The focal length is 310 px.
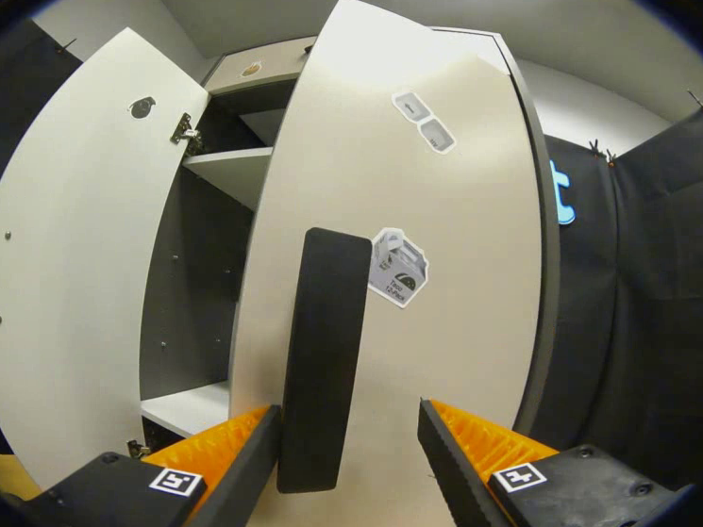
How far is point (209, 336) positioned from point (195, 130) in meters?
0.41

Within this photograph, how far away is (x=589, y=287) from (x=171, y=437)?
1.17 m

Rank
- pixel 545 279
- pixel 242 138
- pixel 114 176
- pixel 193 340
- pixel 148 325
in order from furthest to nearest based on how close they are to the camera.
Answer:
pixel 242 138 > pixel 193 340 > pixel 148 325 > pixel 114 176 > pixel 545 279

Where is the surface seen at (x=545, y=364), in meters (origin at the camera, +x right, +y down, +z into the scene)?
(0.181, 0.103, 0.221)

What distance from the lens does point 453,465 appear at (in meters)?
0.08

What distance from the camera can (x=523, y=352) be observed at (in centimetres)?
22.9

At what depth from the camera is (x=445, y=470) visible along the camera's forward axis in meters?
0.09

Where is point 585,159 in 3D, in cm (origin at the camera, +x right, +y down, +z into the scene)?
(87.1, -44.6, 80.2)

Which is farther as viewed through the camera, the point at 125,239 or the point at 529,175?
the point at 125,239

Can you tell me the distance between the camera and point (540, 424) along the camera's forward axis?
696 millimetres

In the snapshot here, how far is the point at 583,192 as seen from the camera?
782mm

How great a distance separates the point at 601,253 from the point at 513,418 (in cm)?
86.9

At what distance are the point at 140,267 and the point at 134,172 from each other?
148 mm

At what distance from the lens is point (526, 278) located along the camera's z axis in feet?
0.79

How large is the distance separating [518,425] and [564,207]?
88.1cm

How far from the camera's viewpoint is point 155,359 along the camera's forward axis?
0.36 m

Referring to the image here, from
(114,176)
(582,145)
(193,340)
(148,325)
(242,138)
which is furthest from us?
(582,145)

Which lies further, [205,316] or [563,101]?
[563,101]

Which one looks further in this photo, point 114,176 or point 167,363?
point 167,363

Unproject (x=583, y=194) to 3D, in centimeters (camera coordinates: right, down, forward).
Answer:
(79.7, -27.6, 78.1)

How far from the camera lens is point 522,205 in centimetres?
25.2

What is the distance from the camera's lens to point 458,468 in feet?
0.25

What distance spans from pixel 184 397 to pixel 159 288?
8.44 inches
